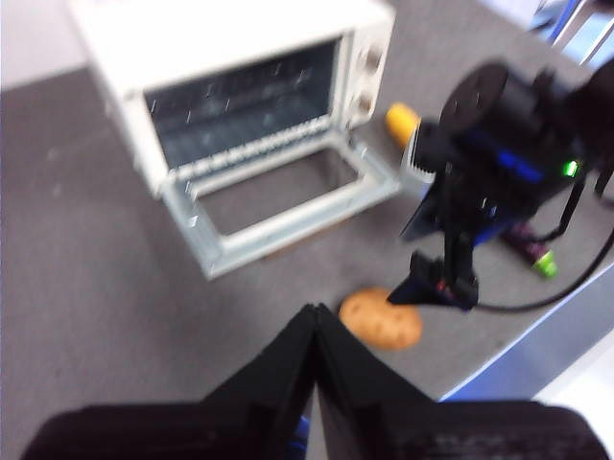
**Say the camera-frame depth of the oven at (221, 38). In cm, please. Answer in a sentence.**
The z-distance from the camera to the oven at (221, 38) is 49.2 cm.

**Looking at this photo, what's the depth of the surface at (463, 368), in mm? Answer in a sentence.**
The distance from the camera to the surface at (463, 368) is 506 mm.

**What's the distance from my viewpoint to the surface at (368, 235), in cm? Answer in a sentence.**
The depth of the surface at (368, 235) is 60.0 cm.

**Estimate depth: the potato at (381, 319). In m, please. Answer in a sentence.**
The potato at (381, 319) sits 0.497 m from the camera.

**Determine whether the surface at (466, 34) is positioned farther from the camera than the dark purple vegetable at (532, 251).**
Yes

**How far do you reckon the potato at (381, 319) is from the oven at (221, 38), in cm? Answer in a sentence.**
From the potato at (381, 319) to the oven at (221, 38) it is 36.6 cm.

